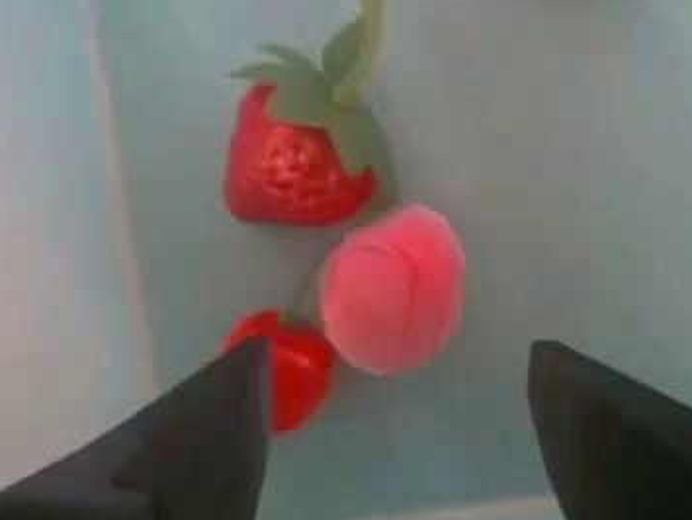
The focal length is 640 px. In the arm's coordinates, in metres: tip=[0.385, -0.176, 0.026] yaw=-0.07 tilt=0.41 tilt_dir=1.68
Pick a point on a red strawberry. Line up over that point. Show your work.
Red strawberry: pixel (298, 153)
Spot straight below the gripper: (398, 379)
Offset right in the picture ~ -0.019 m
Offset up in the picture ~ 0.043 m
Picture right, in the arm's axes = (cos(yaw), sin(yaw)) = (cos(-0.07), sin(-0.07)) = (0.998, -0.070)
Picture up, in the arm's axes = (-sin(yaw), cos(yaw)) = (0.070, 0.998)
Move = offset right * picture right + offset up * picture up = -0.019 * (0.998, -0.070) + 0.043 * (0.070, 0.998) = (-0.016, 0.044) m
Target = tip + move = (0.385, -0.176) + (-0.016, 0.044) = (0.369, -0.132) m
Distance to move = sqrt((-0.016)**2 + 0.044**2) = 0.047 m
Lined up before moving (within 0.02 m)? 0.047 >= 0.02, so no
